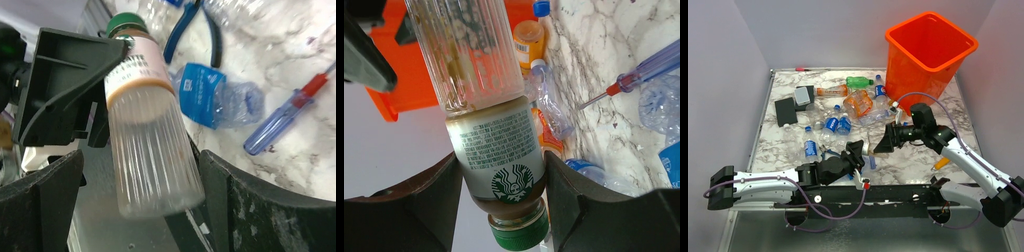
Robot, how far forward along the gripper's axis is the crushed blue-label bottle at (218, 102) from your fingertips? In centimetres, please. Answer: 13.7 centimetres in the pointing direction.
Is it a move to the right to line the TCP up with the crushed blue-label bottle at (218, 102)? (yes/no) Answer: yes
